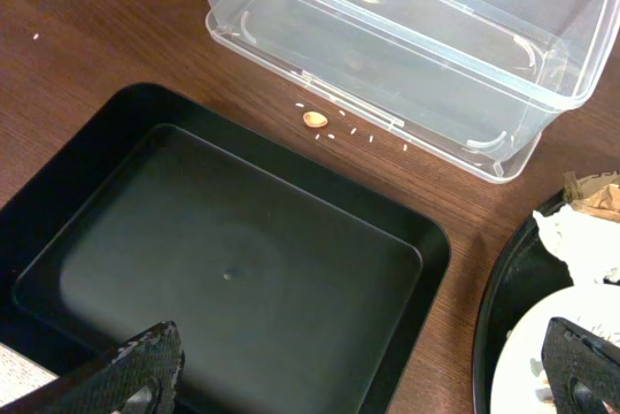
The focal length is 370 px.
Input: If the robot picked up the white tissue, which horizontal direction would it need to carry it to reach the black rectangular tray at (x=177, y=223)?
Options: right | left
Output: left
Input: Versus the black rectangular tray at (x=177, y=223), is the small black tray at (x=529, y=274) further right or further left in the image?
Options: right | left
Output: right
